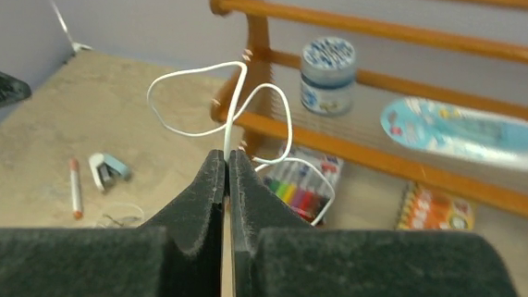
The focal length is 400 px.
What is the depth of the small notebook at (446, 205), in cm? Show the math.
Real size ≈ 9.0 cm
Edges: (402, 205), (474, 206)
Size in pixels = sqrt((474 - 402)^2 + (206 - 205)^2) = 72 px
Distance = focal length * real size / size in pixels = 400 * 9.0 / 72 = 50.0 cm
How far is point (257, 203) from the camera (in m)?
0.093
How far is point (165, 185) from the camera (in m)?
0.639
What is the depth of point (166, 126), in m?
0.723
